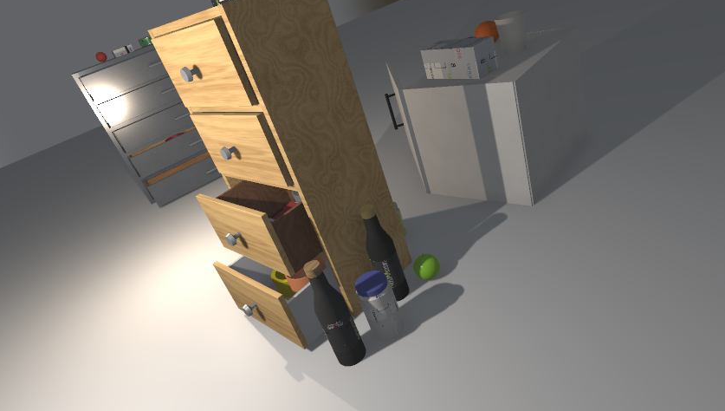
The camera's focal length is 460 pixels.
The estimated depth of the box at (460, 58) from the camera is 110.8 cm.
Comparing the jar at (379, 304) and the spot at pixel (262, 270), the smaller distance from the camera belongs to the jar at (379, 304).
The distance between the camera and the bottle at (334, 317) comes out to 83.4 cm.
